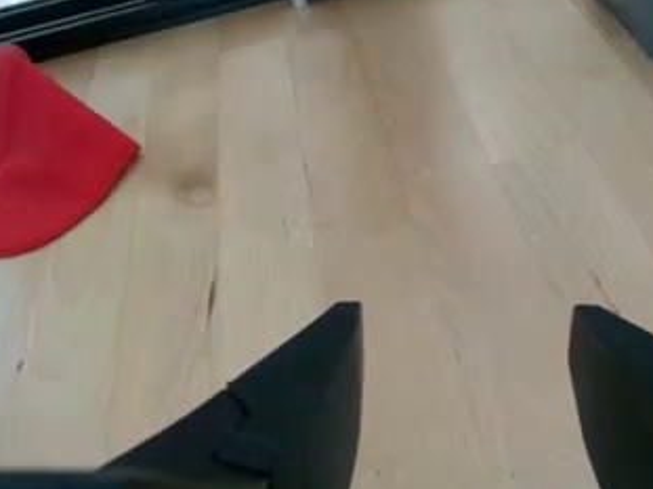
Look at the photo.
- farther from camera: point <351, 76> than point <402, 217>? True or false?
- true
- farther from camera: point <383, 26> than point <580, 34>? True or false?
- true
- farther from camera: point <477, 124> than point <427, 34>? True or false?
- false
- i need the depth for point <309, 202>
- roughly 34.7 cm
- In the actual world, point <427, 34> is how far from point <309, 202>?
- roughly 16.1 cm
- So how far is point <383, 26> from point <402, 217>?
- roughly 18.7 cm
